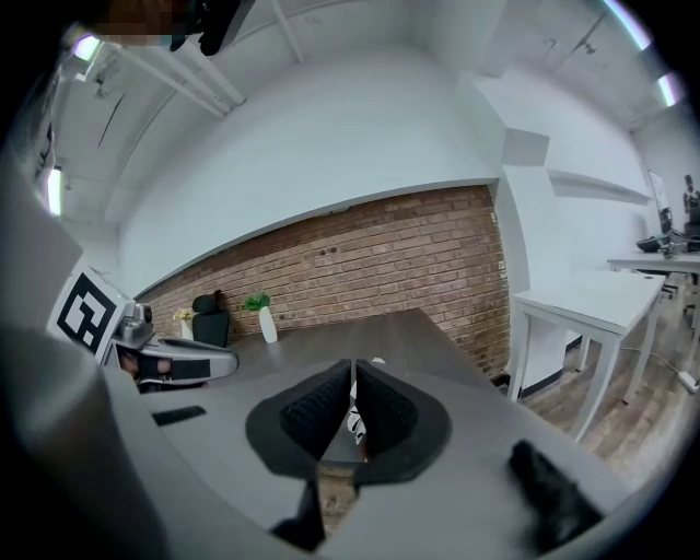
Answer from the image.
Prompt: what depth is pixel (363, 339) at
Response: 687 mm

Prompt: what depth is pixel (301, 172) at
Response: 869 mm

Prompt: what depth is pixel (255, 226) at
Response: 938 mm

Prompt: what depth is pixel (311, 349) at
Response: 691 mm

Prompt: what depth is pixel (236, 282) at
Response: 1154 mm

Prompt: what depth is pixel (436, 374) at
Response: 360 mm

